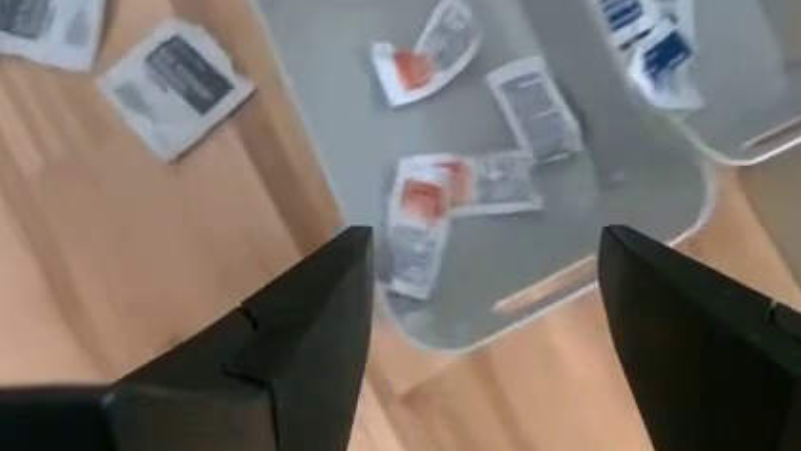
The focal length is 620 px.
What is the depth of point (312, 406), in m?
0.071
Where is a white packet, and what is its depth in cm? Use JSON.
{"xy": [174, 88], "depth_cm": 27.8}
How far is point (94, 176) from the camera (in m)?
0.268
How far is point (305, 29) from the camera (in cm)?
29.4
